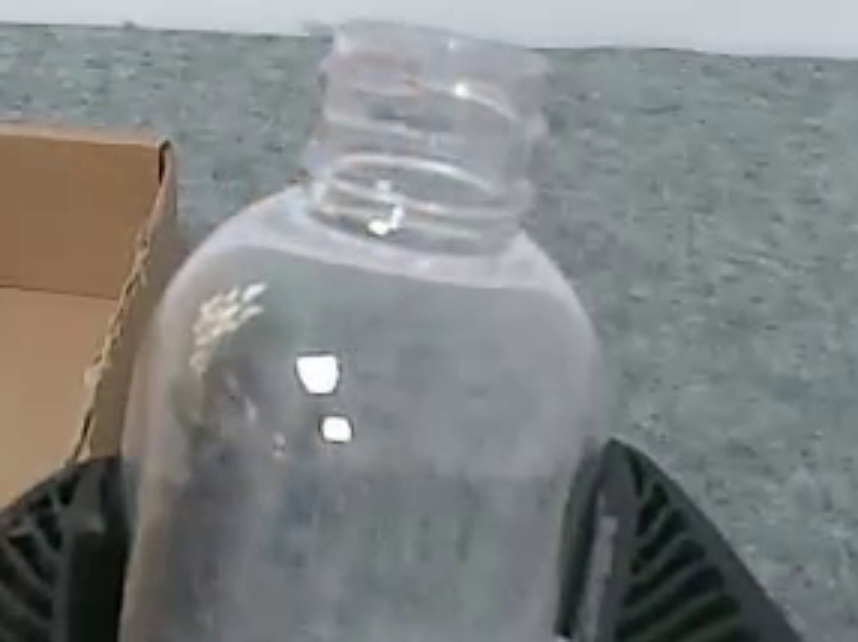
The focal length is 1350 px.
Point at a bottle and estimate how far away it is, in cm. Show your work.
Pixel: (367, 382)
Edge pixels: (127, 462), (563, 527)
Span in the image = sqrt((563 - 127)**2 + (527 - 462)**2) = 441 px
Real span ~ 4.1 cm
Distance from the camera = focal length * real span / span in the image = 1350 * 4.1 / 441 = 12.6 cm
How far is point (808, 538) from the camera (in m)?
0.32
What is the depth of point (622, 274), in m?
0.40
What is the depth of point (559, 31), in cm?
50.1
